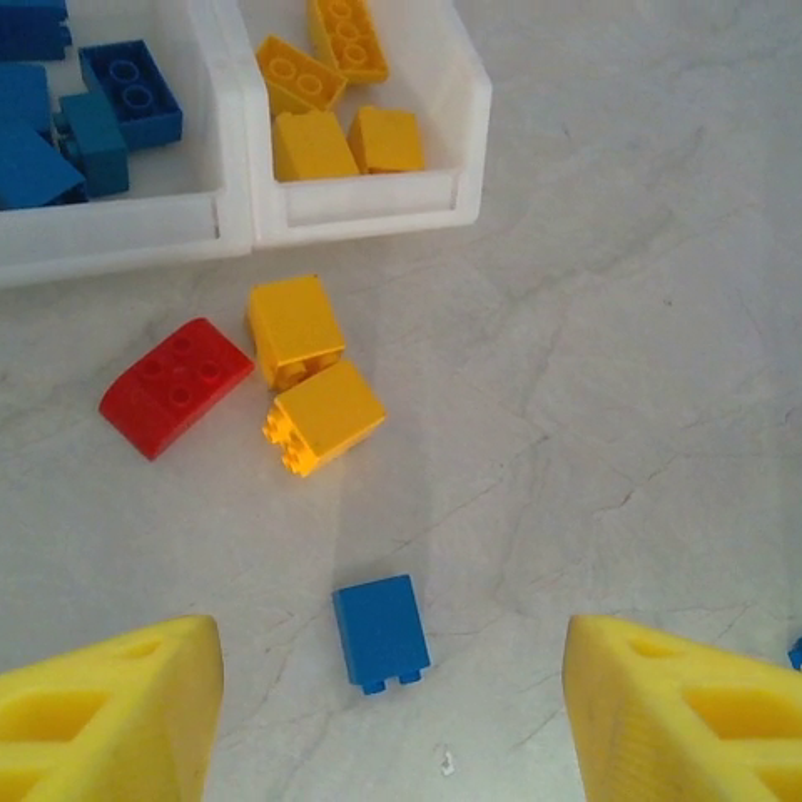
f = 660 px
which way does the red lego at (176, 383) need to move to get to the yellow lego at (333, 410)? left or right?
right
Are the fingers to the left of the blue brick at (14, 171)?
No.
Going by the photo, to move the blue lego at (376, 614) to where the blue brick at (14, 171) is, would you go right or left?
left
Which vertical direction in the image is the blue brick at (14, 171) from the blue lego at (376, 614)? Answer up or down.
up
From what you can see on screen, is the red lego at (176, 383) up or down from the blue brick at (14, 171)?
down
